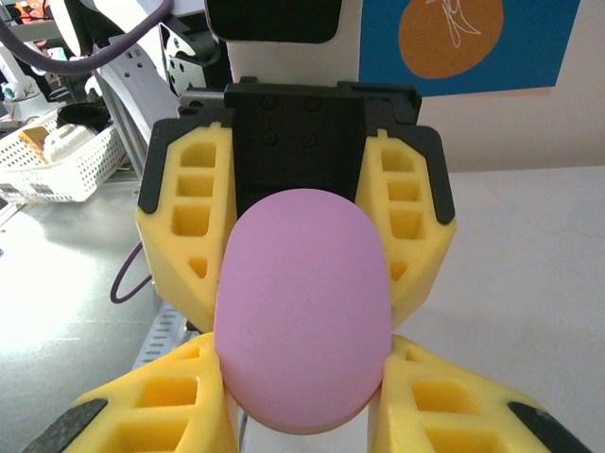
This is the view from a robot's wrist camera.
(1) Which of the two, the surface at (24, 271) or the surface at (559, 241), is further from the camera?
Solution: the surface at (24, 271)
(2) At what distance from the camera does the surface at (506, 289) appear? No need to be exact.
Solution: around 46 cm
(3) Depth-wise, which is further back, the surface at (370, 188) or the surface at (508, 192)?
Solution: the surface at (508, 192)
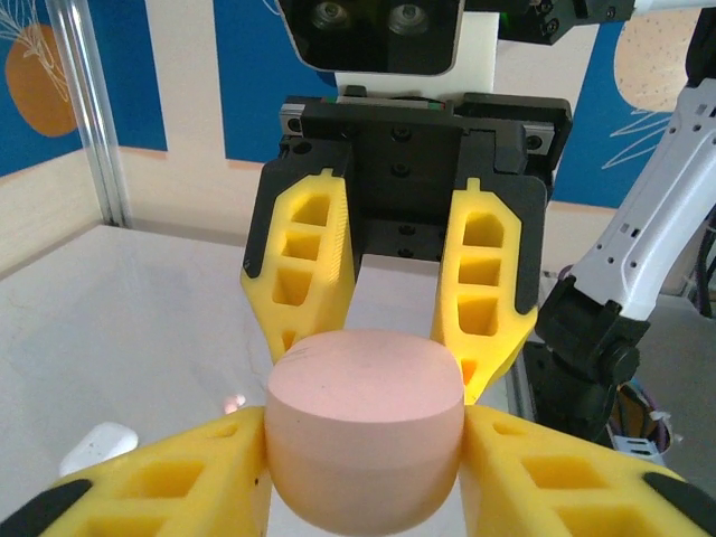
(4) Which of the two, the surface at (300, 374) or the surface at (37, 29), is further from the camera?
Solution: the surface at (37, 29)
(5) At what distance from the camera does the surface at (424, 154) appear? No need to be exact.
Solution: around 14 cm
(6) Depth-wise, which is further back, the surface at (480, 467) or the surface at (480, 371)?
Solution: the surface at (480, 371)
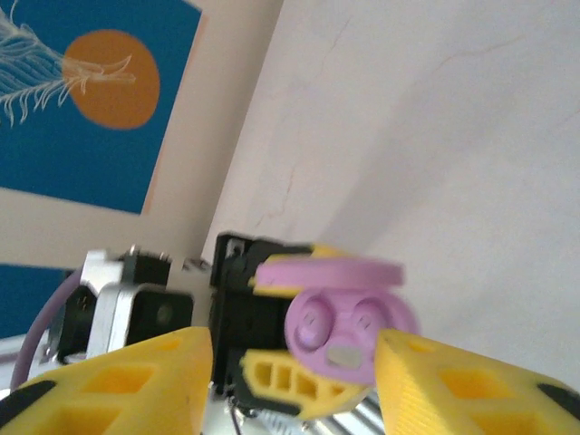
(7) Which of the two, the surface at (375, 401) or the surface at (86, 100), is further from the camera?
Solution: the surface at (86, 100)
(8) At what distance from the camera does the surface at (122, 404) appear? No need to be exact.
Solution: around 6 cm
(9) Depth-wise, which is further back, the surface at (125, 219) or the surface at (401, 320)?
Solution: the surface at (125, 219)
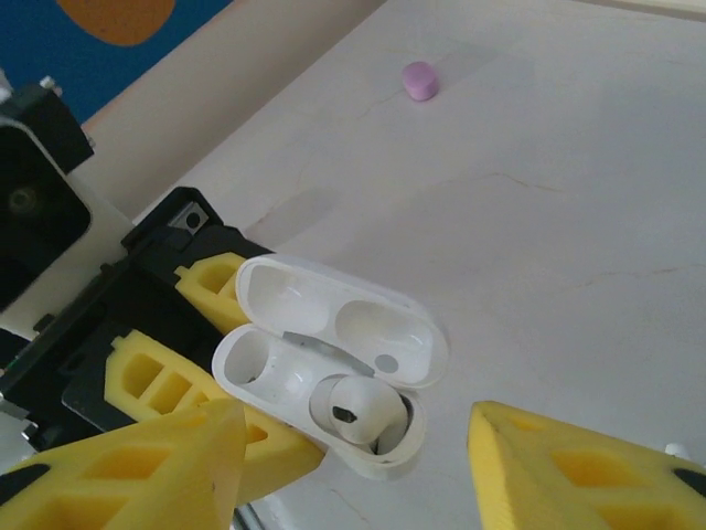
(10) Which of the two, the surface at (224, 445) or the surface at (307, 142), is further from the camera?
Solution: the surface at (307, 142)
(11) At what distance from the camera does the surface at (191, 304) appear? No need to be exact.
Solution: around 14 cm
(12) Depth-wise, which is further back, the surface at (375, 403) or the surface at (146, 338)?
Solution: the surface at (146, 338)
